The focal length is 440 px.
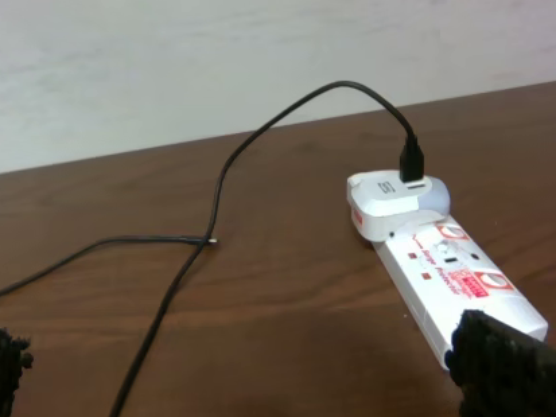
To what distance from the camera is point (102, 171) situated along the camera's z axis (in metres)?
0.553

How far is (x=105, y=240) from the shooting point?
421 millimetres

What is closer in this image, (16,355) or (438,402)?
(16,355)

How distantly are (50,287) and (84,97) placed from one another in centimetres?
28.2

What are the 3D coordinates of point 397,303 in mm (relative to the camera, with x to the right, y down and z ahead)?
(84, 68, 326)

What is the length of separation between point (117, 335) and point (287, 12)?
1.368ft

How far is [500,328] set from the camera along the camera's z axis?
0.287 ft

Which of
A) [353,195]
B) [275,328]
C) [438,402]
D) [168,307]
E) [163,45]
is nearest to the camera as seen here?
[438,402]

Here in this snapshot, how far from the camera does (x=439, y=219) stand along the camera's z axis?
348mm

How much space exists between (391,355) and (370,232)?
0.096 meters

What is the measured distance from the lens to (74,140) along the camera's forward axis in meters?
0.573

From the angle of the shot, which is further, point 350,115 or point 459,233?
point 350,115

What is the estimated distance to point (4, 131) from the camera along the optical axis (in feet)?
1.807

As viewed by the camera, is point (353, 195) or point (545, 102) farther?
point (545, 102)

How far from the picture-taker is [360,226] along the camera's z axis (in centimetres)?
35.8

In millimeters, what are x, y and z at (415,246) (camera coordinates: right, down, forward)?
(99, 28, 336)

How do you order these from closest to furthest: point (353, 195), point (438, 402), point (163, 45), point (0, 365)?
point (0, 365) → point (438, 402) → point (353, 195) → point (163, 45)

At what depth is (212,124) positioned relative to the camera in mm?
591

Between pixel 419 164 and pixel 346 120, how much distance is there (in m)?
0.274

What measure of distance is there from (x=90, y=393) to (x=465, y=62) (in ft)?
1.902

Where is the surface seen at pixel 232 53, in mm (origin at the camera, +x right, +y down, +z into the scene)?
(-59, -196, 545)

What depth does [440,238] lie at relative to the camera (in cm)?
33.7

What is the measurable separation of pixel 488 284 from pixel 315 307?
0.370ft
